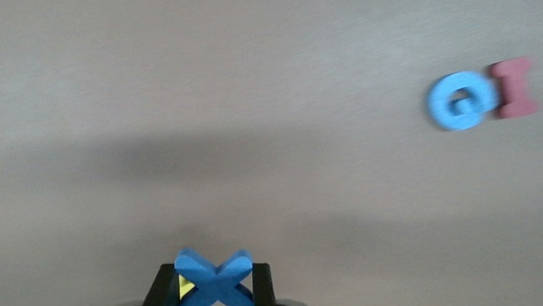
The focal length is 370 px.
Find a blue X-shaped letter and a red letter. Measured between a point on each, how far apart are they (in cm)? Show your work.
Blue X-shaped letter: pixel (216, 284), depth ≈ 14.8 cm
Red letter: pixel (511, 70), depth ≈ 19.9 cm
Gap in the image plane ≈ 18.5 cm
Depth gap = 19.9 − 14.8 = 5.1 cm
Distance = √(gap in the image plane² + depth gap²) = √(18.5² + 5.1²) = 19.2 cm
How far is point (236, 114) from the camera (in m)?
0.223
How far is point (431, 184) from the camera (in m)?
0.216
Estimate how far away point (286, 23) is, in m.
0.213
